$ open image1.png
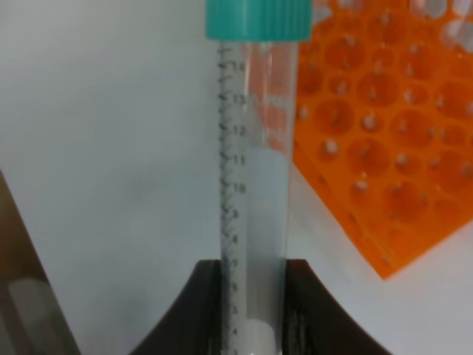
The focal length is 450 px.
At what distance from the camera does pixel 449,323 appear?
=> 30.8 cm, roughly.
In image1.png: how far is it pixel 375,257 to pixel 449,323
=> Roughly 6.4 cm.
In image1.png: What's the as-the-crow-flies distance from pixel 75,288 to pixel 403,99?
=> Somewhere around 27.7 cm.
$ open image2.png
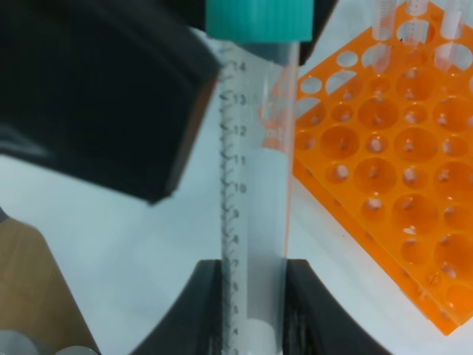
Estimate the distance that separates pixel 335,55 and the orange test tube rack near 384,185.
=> roughly 10.7 cm
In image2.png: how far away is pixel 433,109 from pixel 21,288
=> The distance is about 140.1 cm.
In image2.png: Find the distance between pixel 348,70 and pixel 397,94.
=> Roughly 4.1 cm.
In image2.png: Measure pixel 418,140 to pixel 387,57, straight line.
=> Just about 7.0 cm.
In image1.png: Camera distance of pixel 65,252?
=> Roughly 35.8 cm from the viewpoint.
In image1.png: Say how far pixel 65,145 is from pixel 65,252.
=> 9.4 cm or so.
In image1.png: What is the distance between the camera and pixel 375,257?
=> That's 31.8 cm.
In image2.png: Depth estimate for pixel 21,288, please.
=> Depth: 140.2 cm.
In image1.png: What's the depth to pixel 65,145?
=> Depth: 39.0 cm.
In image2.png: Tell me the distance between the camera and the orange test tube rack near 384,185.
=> It's roughly 31.1 cm from the lens.
